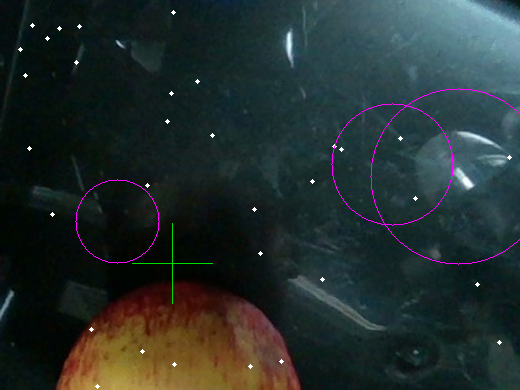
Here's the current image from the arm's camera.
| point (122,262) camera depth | 172 millimetres |
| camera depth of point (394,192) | 161 millimetres |
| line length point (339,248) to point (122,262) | 68 millimetres |
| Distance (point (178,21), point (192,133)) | 29 millimetres |
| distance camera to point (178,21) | 141 millimetres |
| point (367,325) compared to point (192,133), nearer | point (192,133) |
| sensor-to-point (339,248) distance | 169 millimetres |
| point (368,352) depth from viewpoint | 187 millimetres |
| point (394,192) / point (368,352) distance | 60 millimetres |
